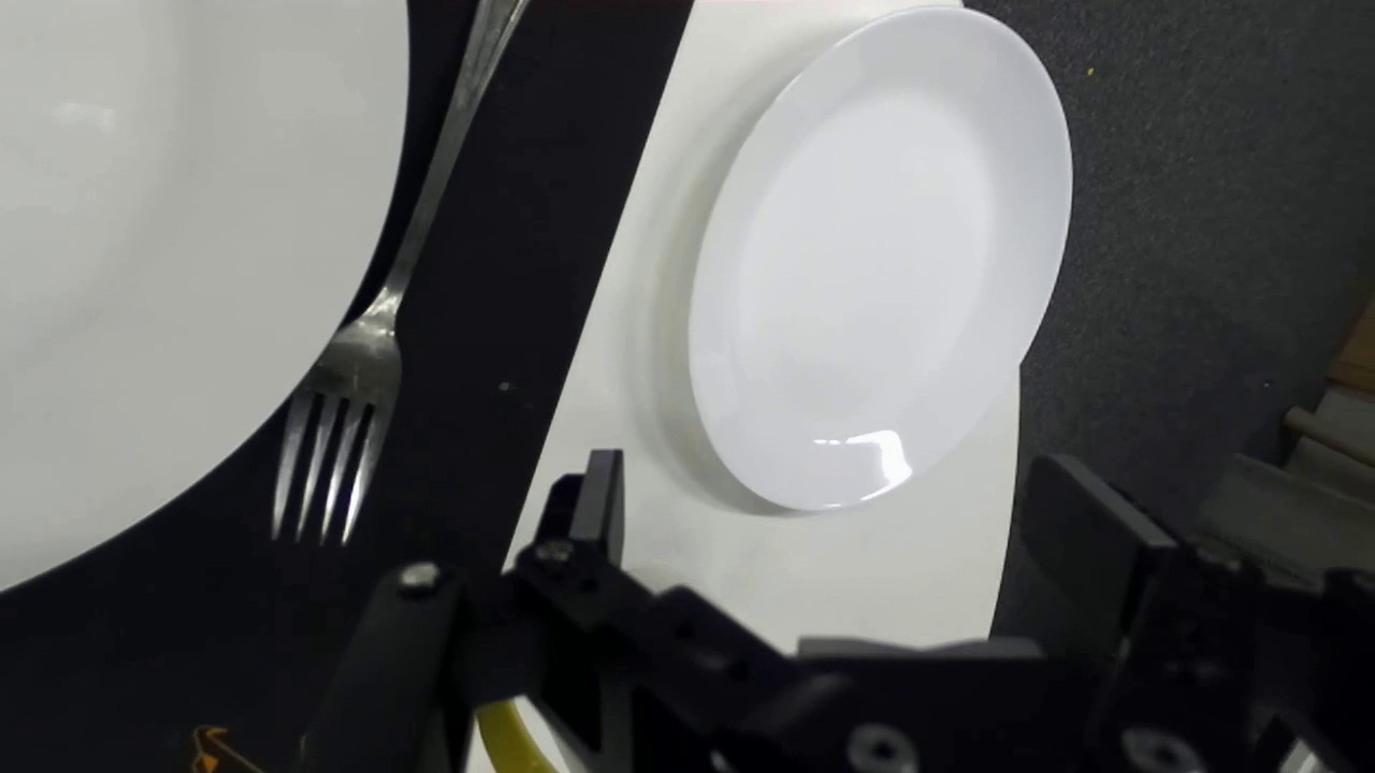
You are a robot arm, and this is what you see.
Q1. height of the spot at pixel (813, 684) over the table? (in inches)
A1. It's 6.3 inches up.

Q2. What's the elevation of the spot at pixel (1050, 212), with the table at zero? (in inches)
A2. Its height is 0.8 inches.

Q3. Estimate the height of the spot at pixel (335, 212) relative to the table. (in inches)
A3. Its height is 0.8 inches.

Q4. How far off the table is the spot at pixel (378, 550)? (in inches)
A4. Its height is 0.0 inches.

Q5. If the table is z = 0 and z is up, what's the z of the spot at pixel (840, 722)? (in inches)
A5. Its height is 6.6 inches.

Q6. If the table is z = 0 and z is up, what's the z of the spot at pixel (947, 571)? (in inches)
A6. Its height is 0.0 inches.

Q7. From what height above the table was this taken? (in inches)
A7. It's 8.0 inches up.

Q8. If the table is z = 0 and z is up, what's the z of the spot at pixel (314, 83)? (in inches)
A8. Its height is 0.7 inches.

